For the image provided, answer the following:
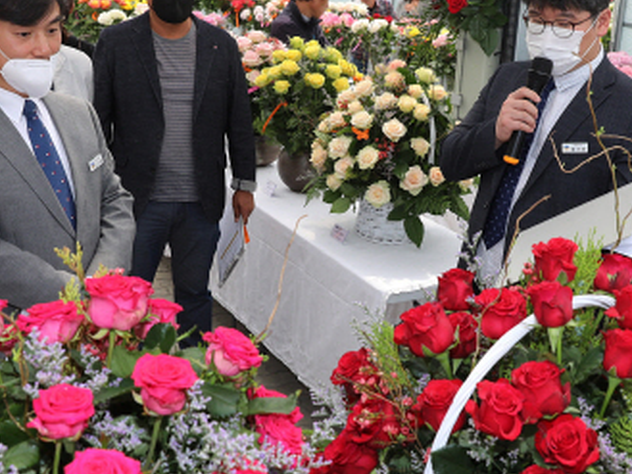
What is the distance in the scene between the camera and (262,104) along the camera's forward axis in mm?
3205

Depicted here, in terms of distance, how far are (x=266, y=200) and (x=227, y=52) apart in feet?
2.41

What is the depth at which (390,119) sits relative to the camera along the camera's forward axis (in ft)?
8.45

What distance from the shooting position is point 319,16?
507 centimetres

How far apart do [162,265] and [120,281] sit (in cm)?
412

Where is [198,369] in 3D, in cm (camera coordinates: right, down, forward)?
(-13, 14, 85)

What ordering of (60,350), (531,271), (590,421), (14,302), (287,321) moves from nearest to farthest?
(60,350) → (590,421) → (531,271) → (14,302) → (287,321)

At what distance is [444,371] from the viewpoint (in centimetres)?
106

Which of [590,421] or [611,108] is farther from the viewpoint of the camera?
[611,108]

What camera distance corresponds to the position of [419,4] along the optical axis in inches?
207

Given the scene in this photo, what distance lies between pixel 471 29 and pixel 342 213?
169 centimetres

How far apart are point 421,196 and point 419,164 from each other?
0.37 ft

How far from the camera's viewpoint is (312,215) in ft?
10.0

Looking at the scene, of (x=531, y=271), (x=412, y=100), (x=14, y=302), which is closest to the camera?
(x=531, y=271)

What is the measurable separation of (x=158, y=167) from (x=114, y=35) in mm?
460

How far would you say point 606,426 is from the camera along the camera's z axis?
0.96 metres

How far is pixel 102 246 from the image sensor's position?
6.05 feet

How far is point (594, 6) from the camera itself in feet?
5.54

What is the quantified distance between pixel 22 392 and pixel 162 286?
12.3 ft

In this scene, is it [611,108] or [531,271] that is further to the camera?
[611,108]

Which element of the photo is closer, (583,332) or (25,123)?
(583,332)

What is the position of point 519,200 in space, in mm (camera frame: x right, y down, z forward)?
(483, -87, 1807)

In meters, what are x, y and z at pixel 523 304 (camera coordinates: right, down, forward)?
(0.27, 0.09, 1.01)
